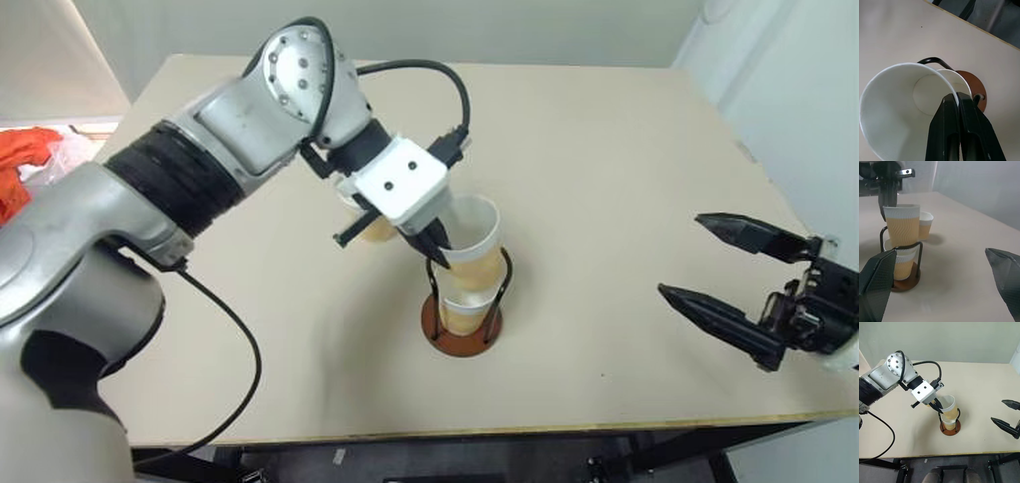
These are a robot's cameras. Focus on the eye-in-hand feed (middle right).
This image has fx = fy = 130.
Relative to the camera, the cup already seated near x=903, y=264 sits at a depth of 10.3 inches.
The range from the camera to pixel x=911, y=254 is 10.2 inches.
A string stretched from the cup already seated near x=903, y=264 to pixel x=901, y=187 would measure 6.0 inches.
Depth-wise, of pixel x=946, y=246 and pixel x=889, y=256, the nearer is pixel x=889, y=256.
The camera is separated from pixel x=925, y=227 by 16.8 inches.
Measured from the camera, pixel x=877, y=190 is 9.5 inches away.
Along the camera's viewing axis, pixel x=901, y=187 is 9.9 inches out.
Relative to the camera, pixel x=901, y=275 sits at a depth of 11.1 inches.
